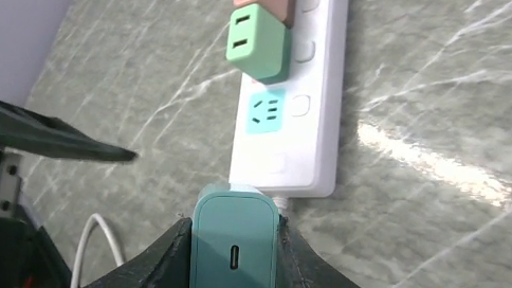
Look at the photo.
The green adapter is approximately 4.6 centimeters in width.
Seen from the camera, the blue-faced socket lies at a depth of 31.2 centimeters.
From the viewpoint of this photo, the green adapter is 28.0 centimeters away.
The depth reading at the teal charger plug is 13.4 centimeters.
